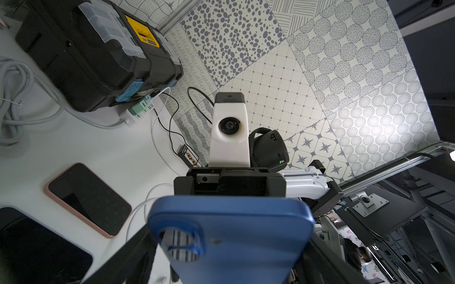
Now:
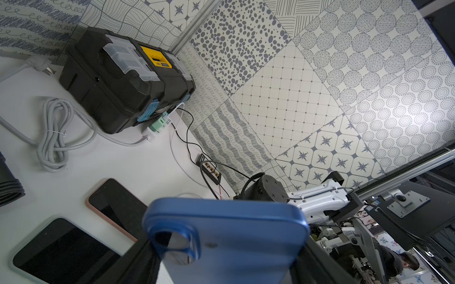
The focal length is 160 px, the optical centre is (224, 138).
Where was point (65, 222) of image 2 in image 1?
[14, 211]
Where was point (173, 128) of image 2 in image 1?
[156, 114]
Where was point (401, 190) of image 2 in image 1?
[366, 193]
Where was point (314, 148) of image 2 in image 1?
[296, 148]
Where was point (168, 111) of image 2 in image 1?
[151, 95]
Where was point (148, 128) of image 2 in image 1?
[127, 111]
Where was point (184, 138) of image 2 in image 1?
[166, 126]
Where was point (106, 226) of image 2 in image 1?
[70, 218]
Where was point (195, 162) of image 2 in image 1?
[177, 153]
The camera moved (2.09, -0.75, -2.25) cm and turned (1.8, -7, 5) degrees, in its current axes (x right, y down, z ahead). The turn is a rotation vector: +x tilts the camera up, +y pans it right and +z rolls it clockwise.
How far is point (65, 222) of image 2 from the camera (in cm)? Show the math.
In image 1: (14, 211)
Lens distortion: small, but non-square pixels can throw off triangulation
Estimated depth ≈ 27.5 cm
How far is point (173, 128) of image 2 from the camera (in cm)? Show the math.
In image 1: (156, 114)
Lens distortion: small
Corrected for the turn = (156, 114) rotated by (-1.8, 7, -5) degrees = (177, 125)
Disparity in x = 177 - 173 = 4 px, too small to triangulate
Estimated depth ≈ 72.2 cm
